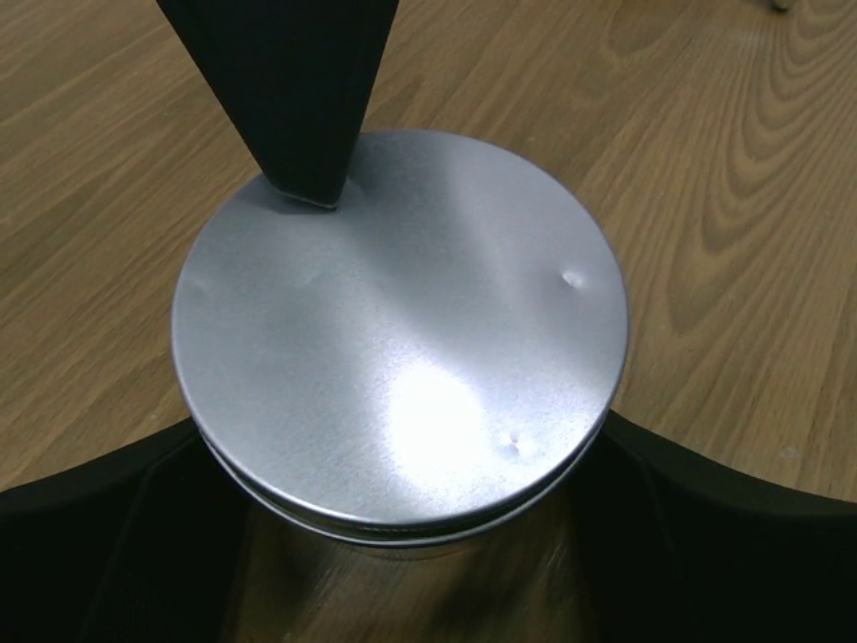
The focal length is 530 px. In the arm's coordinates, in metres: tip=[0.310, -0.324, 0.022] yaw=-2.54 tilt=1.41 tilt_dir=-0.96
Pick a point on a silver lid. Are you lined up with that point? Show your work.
Silver lid: pixel (401, 335)
Where the gripper would land if lowered vertically: (409, 393)
Offset right in the picture ≈ 0.004 m
Offset up in the picture ≈ -0.016 m, ignoring height (the point only appears above the landing spot because of the viewpoint)
Picture right, in the arm's axes = (cos(yaw), sin(yaw)) = (cos(-2.54), sin(-2.54)) = (-0.824, -0.566)
Picture up, in the arm's axes = (-sin(yaw), cos(yaw)) = (0.566, -0.824)
Move = offset right * picture right + offset up * picture up = 0.004 * (-0.824, -0.566) + (-0.016) * (0.566, -0.824) = (-0.012, 0.011) m
Goal = tip + move = (0.310, -0.324) + (-0.012, 0.011) = (0.298, -0.313) m
Length of the move = sqrt((-0.012)^2 + 0.011^2) = 0.016 m
Lined up (within 0.02 m)? 0.016 < 0.02, so yes
